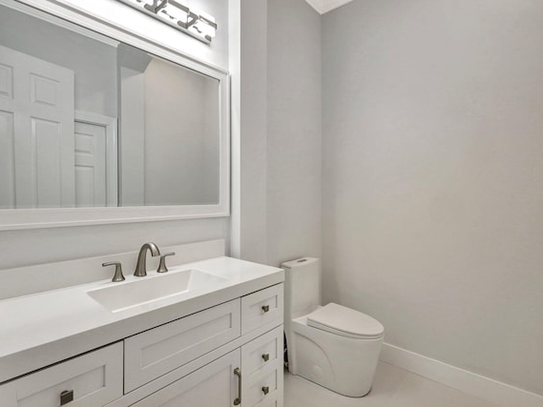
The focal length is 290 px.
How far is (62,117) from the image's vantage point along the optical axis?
1.07m

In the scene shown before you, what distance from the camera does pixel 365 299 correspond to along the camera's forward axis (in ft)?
7.28

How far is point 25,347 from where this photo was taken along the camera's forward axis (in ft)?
2.11

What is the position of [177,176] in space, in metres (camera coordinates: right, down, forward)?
(-0.49, -0.14, 1.49)

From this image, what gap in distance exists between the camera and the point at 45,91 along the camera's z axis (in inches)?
40.6

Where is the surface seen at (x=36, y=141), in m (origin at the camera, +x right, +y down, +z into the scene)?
(-0.85, -0.23, 1.01)

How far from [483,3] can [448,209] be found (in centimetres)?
123

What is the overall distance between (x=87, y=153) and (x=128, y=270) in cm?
52

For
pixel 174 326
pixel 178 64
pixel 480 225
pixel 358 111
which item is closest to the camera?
pixel 174 326

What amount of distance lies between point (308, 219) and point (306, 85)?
3.50 ft

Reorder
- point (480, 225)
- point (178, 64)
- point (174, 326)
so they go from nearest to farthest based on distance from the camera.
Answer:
point (174, 326) < point (178, 64) < point (480, 225)

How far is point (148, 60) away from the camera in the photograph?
1347 millimetres

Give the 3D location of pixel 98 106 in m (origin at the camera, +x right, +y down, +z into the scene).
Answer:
(-0.72, -0.41, 1.18)

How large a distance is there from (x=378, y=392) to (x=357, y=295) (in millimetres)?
647

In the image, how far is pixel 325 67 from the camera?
239cm

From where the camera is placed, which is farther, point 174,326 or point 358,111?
point 358,111

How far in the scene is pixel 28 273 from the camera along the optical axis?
985mm

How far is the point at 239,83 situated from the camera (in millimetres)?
1657

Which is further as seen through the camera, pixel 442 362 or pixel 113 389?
pixel 442 362

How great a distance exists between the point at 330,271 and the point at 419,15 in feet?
6.35

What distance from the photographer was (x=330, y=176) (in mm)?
2384

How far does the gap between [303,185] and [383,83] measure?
924 millimetres

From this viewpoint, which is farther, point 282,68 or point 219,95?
point 282,68
